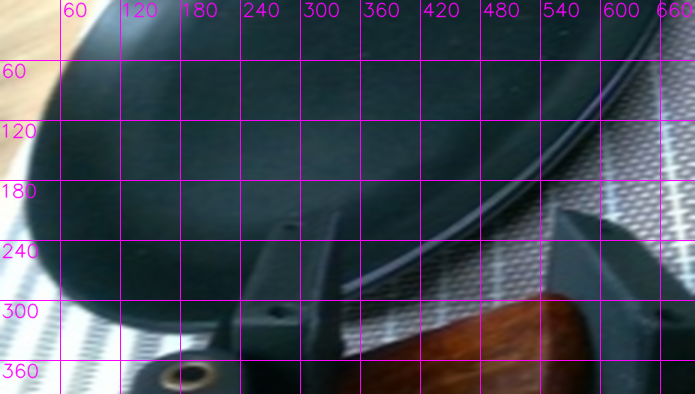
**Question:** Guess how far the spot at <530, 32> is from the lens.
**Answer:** about 17.3 cm

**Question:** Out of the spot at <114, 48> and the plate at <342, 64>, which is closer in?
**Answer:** the plate at <342, 64>

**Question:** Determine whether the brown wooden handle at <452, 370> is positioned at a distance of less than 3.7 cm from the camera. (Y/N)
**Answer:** N

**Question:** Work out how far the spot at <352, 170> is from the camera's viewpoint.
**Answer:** about 17.8 cm

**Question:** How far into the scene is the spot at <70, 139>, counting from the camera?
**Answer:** about 23.7 cm

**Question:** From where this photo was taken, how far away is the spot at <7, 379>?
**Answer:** about 21.6 cm

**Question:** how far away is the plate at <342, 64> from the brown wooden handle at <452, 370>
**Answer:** about 13.7 cm

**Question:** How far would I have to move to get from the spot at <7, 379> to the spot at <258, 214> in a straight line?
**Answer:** about 10.3 cm

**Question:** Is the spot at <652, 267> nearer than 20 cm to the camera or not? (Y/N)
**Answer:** Y

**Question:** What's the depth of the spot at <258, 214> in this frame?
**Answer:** about 18.6 cm

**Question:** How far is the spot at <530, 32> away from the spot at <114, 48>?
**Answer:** about 16.1 cm

